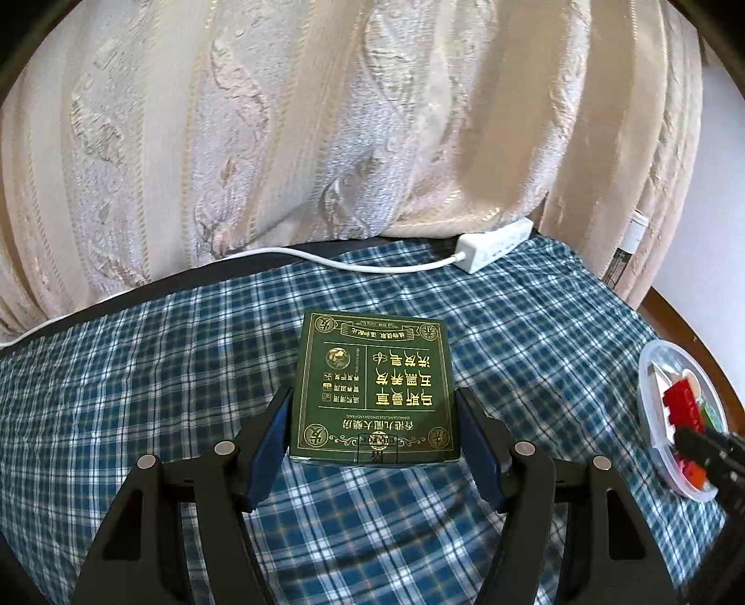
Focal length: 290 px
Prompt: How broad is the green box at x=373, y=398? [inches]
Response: about 2.5 inches

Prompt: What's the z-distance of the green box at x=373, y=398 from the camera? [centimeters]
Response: about 10.6 centimeters

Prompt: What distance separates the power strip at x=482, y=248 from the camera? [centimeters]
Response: about 33.0 centimeters

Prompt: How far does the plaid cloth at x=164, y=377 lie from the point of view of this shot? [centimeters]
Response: about 20.6 centimeters

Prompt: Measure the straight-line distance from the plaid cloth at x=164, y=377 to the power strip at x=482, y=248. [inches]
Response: about 14.8 inches

